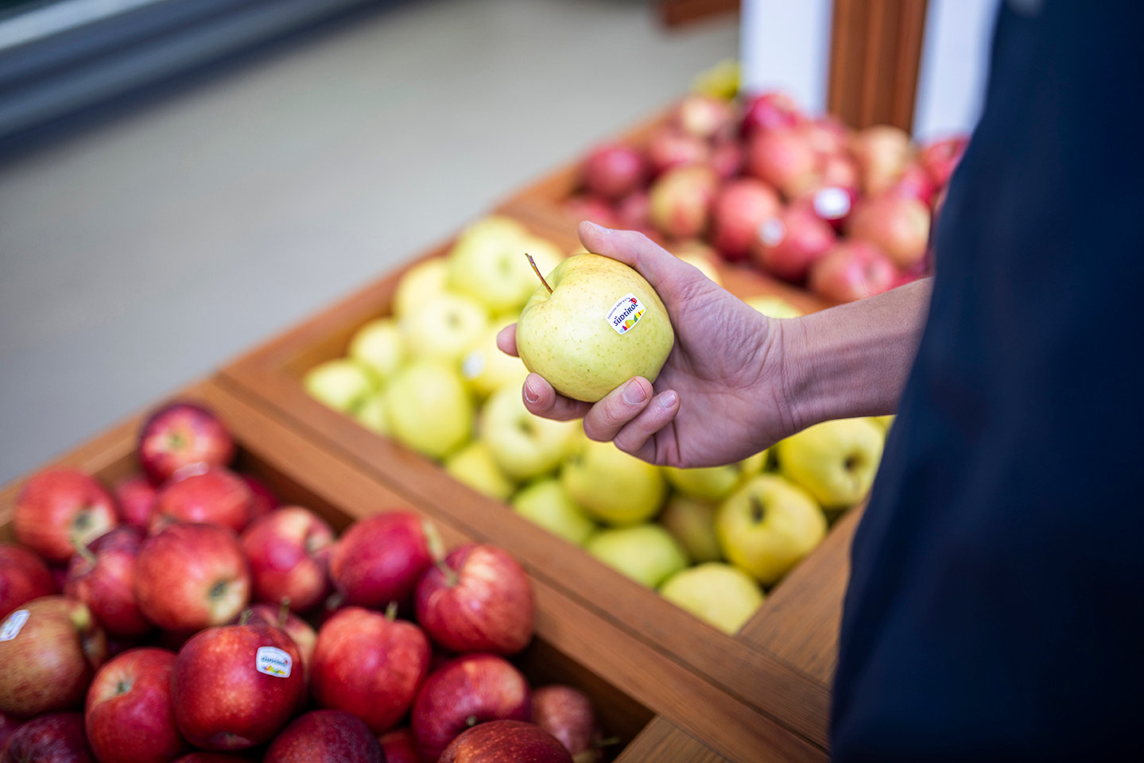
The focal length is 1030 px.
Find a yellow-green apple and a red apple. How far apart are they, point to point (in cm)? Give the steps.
Yellow-green apple: at (594, 327), depth ≈ 54.9 cm
Red apple: at (236, 685), depth ≈ 53.8 cm
Gap across the image ≈ 26.6 cm
Depth gap = 54.9 − 53.8 = 1.1 cm
Distance = √(gap across the image² + depth gap²) = √(26.6² + 1.1²) = 26.6 cm
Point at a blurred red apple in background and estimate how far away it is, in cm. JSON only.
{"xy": [191, 577], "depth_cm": 60.5}
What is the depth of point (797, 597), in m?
0.633
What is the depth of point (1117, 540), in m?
0.340
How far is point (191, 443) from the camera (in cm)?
76.0
